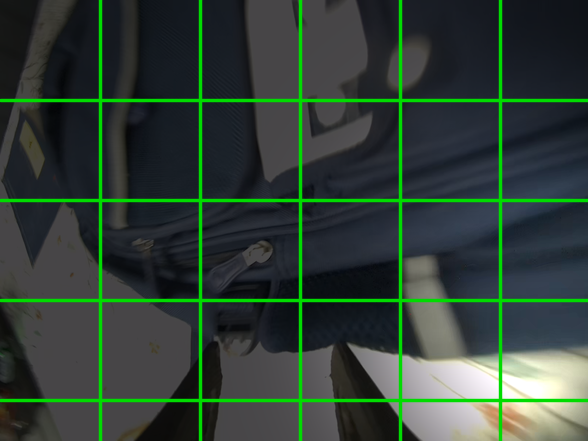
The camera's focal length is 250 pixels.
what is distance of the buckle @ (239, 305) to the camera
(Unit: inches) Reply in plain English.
5.2 inches, roughly.
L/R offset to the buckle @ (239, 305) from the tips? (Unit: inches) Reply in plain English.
That's 0.8 inches to the left.
